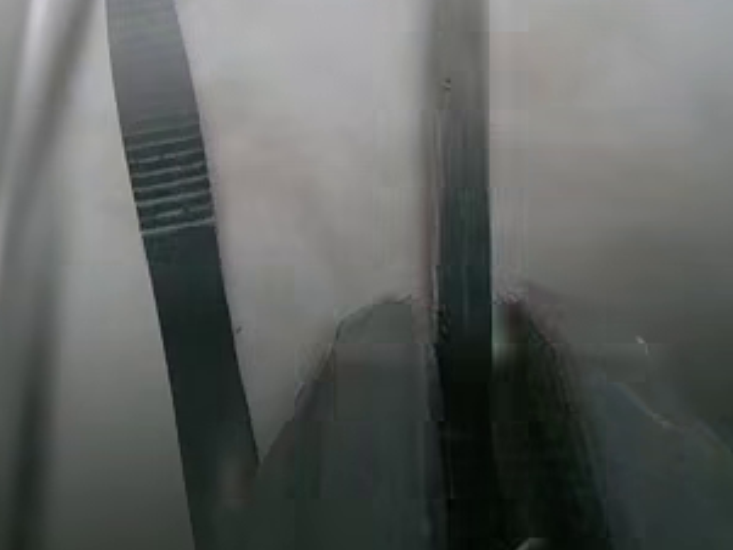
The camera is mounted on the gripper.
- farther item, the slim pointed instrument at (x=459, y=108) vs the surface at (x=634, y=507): slim pointed instrument at (x=459, y=108)
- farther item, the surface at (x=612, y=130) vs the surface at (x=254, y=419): surface at (x=612, y=130)
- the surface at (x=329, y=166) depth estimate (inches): 4
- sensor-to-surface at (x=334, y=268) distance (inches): 4
